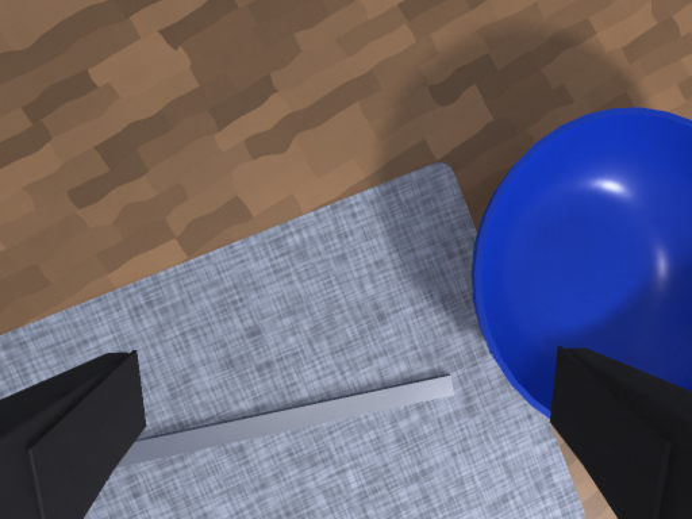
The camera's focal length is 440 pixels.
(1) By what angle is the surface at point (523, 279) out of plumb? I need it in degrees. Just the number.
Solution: 87
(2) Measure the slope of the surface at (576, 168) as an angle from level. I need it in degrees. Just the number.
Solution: 41
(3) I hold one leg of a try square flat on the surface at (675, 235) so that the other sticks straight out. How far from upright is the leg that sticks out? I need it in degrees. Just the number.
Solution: 40
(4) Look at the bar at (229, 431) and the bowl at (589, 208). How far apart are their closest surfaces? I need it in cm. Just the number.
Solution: 3.0
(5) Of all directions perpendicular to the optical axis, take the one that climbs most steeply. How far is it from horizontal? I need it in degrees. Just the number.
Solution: 6
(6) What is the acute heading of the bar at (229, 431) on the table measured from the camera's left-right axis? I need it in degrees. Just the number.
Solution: 10
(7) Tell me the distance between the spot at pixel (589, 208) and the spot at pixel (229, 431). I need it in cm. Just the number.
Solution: 22.2
